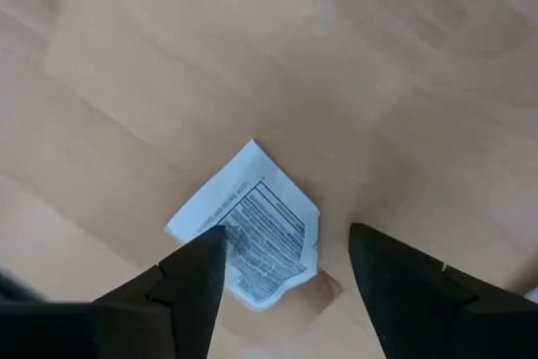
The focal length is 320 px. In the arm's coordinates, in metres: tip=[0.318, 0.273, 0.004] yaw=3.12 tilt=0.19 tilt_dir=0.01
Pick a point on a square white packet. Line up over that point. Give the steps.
Square white packet: at (249, 224)
Spot straight below the gripper: (287, 233)
Gap right in the picture ≈ -0.013 m
Gap up in the picture ≈ 0.002 m
Picture right, in the arm's axes = (cos(yaw), sin(yaw)) = (cos(3.12), sin(3.12)) = (-1.000, 0.022)
Picture up, in the arm's axes = (-sin(yaw), cos(yaw)) = (-0.022, -1.000)
Move = gap right × picture right + gap up × picture up = -0.013 × (-1.000, 0.022) + 0.002 × (-0.022, -1.000) = (0.013, -0.002) m
New position = tip + move = (0.318, 0.273) + (0.013, -0.002) = (0.331, 0.271) m
Distance to move = √(0.013² + (-0.002)²) = 0.013 m
Lined up already (within 0.02 m)? 0.013 < 0.02, so yes
